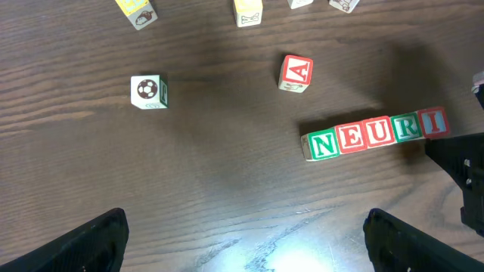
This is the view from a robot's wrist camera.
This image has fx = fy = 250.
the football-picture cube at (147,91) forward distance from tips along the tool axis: 178mm
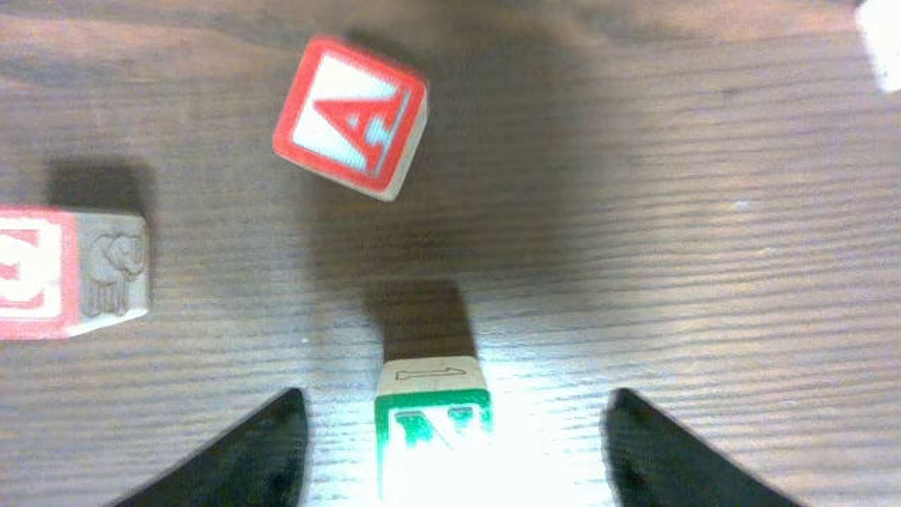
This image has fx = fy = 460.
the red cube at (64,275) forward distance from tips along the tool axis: 24mm
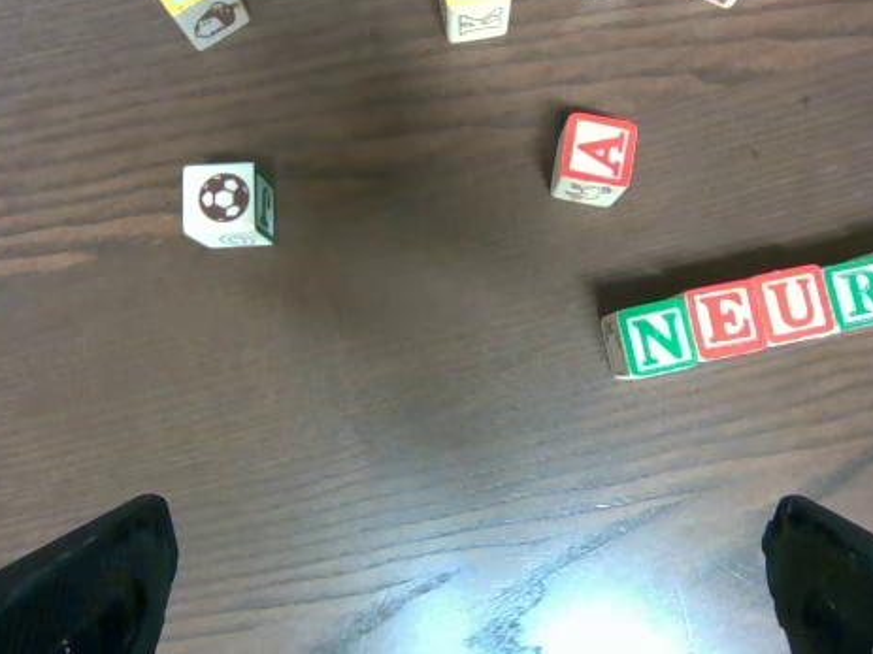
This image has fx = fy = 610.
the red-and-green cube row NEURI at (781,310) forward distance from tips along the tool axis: 162mm
